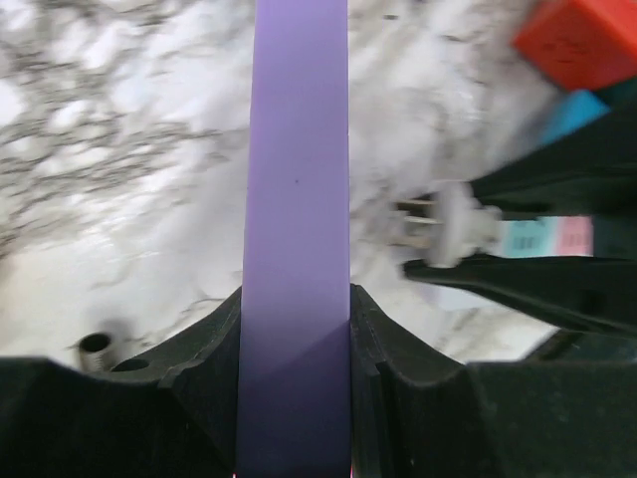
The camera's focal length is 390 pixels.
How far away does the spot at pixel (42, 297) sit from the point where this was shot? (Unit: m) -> It's about 0.223 m away.
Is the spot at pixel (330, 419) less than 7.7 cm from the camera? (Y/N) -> N
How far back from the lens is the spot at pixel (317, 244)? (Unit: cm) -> That's 11.4 cm.
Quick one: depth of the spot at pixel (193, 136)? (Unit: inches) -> The camera is 8.8 in from the spot at pixel (193, 136).
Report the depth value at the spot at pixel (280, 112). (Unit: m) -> Approximately 0.121 m.
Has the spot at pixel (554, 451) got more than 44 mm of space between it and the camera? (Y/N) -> N
